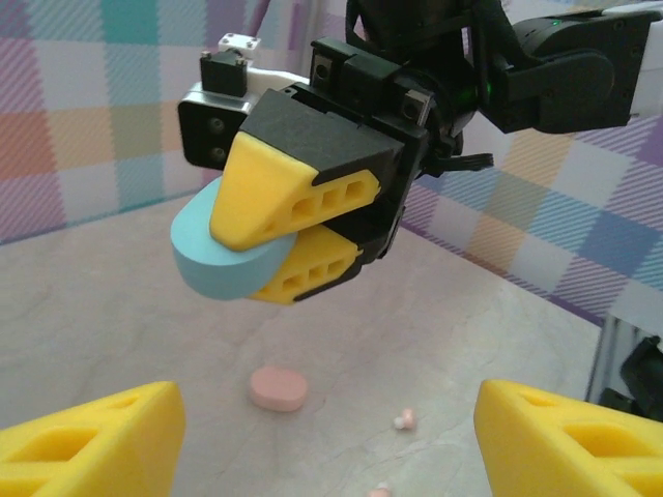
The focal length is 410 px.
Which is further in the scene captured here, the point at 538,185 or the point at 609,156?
the point at 538,185

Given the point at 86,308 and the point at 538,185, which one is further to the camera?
the point at 538,185

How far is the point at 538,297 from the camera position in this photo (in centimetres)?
70.1

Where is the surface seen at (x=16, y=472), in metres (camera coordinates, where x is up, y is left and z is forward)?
(-0.031, 0.043, 0.057)

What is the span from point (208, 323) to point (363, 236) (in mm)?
364

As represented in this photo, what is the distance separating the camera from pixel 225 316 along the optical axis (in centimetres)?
51.8

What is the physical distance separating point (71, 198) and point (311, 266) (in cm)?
60.4

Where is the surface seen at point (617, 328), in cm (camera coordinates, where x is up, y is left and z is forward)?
(-13.0, -48.3, 66.4)

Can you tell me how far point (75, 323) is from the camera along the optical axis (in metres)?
0.461

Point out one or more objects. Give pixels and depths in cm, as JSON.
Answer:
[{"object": "light blue charging case", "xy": [212, 264], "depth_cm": 13.5}]

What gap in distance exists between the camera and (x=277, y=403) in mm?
406

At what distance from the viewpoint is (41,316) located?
1.511ft

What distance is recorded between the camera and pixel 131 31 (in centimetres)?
59.3

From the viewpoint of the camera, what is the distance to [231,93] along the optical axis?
21.0cm

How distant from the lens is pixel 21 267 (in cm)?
52.2

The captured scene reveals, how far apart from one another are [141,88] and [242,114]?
537 millimetres

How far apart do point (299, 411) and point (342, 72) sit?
35.2 cm

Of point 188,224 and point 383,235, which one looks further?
point 383,235
